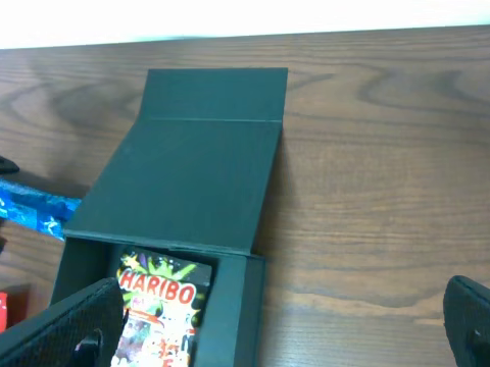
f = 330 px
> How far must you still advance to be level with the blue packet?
About 27.1 cm
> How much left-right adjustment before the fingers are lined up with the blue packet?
Left by 31.3 cm
